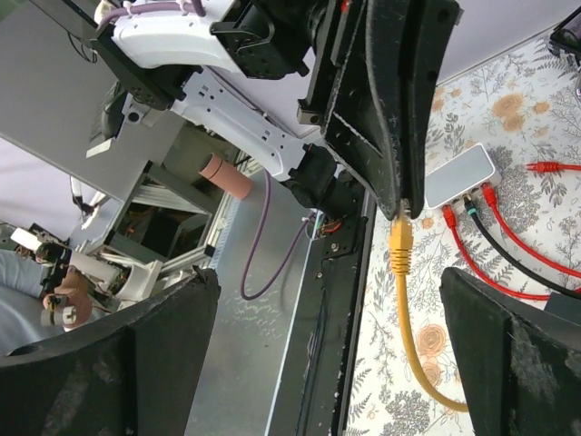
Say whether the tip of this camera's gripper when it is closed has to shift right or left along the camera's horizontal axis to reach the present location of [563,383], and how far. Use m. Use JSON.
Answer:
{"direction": "right", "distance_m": 0.035}

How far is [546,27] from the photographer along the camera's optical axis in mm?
612

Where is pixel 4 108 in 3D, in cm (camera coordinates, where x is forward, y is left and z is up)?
(211.4, 142.3, 54.9)

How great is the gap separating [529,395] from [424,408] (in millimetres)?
399

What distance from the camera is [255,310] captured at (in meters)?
0.769

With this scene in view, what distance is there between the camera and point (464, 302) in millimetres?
118

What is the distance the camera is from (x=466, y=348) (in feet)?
0.379

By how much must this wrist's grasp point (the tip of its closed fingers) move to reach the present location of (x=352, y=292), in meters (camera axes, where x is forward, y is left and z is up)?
(0.446, -0.081, -0.095)

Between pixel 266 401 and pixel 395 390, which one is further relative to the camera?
pixel 266 401

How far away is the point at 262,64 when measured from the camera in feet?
1.154

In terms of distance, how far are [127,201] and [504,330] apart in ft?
8.175

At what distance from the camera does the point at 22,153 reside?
2.823 m

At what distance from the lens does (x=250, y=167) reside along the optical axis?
117.8 cm

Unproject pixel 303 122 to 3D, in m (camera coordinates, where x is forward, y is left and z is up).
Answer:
(0.261, -0.009, 0.063)

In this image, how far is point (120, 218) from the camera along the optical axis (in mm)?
2308

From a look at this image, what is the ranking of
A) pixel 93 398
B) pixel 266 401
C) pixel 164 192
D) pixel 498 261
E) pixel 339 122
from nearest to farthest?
pixel 93 398 < pixel 339 122 < pixel 498 261 < pixel 266 401 < pixel 164 192

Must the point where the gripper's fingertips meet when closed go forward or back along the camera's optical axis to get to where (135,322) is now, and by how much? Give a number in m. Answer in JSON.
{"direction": "back", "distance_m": 0.056}

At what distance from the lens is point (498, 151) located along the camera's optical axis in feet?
1.724

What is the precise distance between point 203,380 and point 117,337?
2.495 ft

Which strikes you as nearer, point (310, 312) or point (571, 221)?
point (571, 221)

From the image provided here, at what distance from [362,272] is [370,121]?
0.415 m

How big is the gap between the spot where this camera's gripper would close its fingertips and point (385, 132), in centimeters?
10.1

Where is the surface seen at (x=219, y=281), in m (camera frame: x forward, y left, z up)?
(0.945, 0.165, -0.149)

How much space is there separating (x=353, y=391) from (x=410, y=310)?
0.428 ft

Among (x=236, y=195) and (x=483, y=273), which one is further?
(x=236, y=195)

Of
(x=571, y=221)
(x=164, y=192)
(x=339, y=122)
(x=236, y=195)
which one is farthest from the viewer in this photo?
(x=164, y=192)

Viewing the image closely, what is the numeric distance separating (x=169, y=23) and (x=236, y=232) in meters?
0.653
